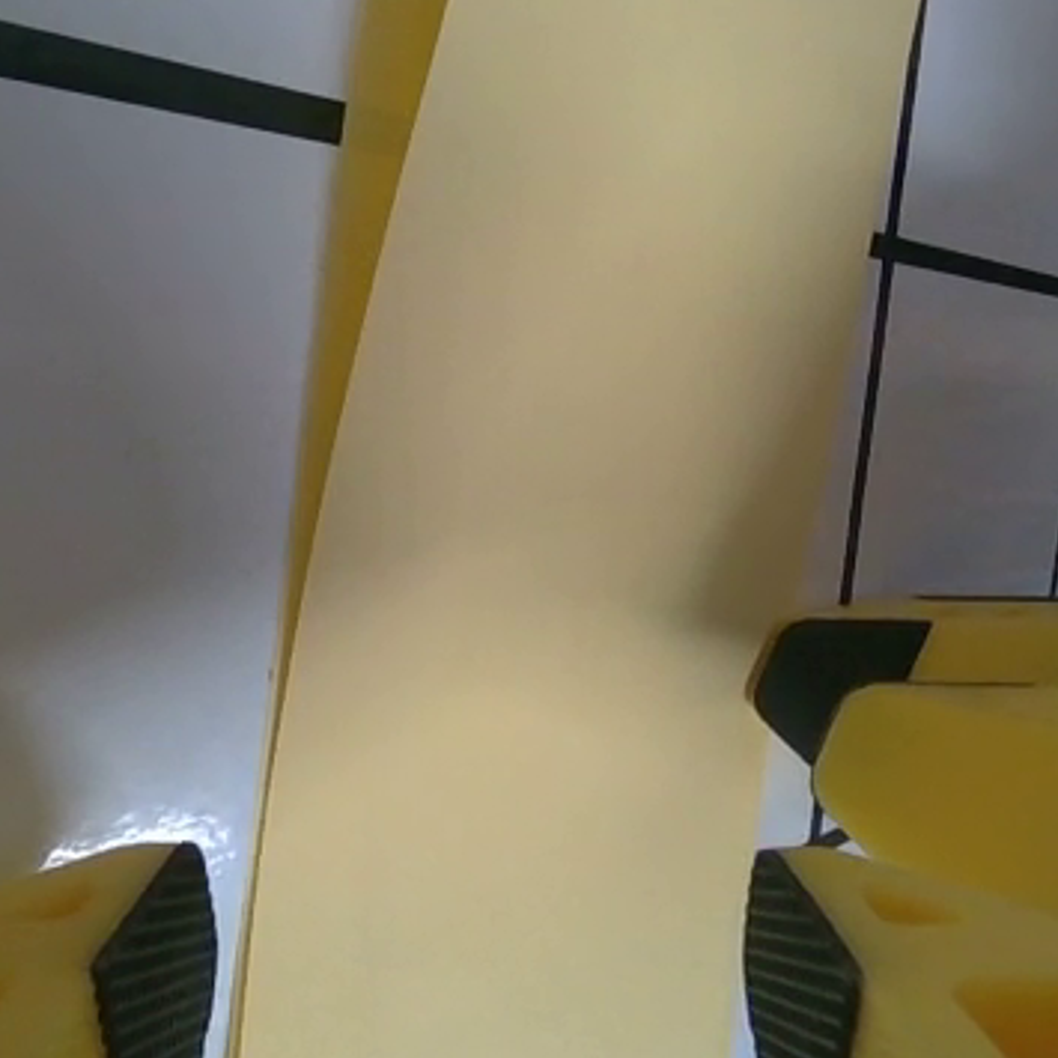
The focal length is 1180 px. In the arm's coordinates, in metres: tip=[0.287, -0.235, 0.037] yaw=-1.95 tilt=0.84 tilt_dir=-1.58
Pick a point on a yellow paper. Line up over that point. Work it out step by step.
Yellow paper: pixel (576, 463)
Where the gripper would land: (265, 787)
Gap right in the image ≈ 0.045 m
Gap up in the image ≈ 0.025 m
Image right, in the arm's axes = (cos(yaw), sin(yaw)) = (cos(-1.95), sin(-1.95)) = (-0.370, -0.929)
Image up, in the arm's axes = (-sin(yaw), cos(yaw)) = (0.929, -0.370)
Move = gap right × image right + gap up × image up = 0.045 × (-0.370, -0.929) + 0.025 × (0.929, -0.370) = (0.007, -0.051) m
Target = tip + move = (0.287, -0.235) + (0.007, -0.051) = (0.294, -0.286) m
Distance to move = √(0.007² + (-0.051)²) = 0.051 m
Lined up already (within 0.02 m)? 0.051 ≥ 0.02, so no
